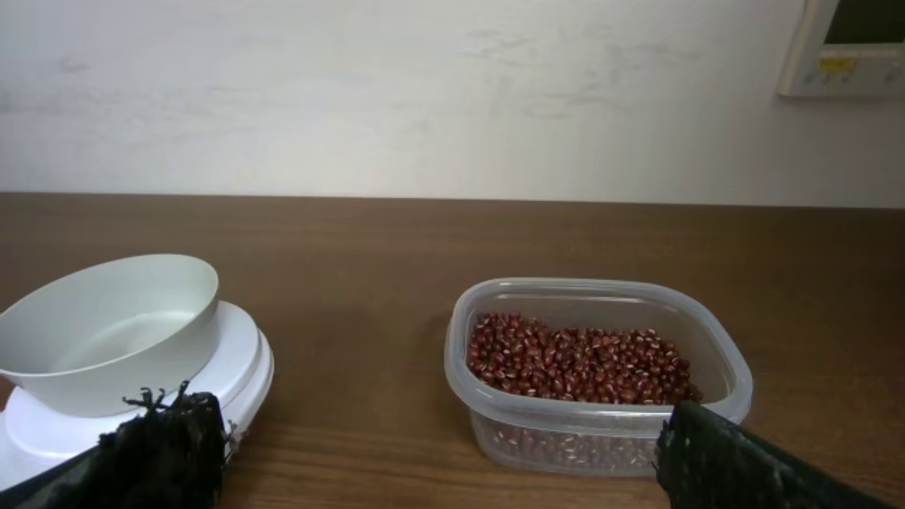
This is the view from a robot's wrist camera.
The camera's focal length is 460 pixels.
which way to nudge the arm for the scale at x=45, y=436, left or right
left
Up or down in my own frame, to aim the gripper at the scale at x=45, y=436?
down
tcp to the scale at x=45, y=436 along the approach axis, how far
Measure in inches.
4.6 in
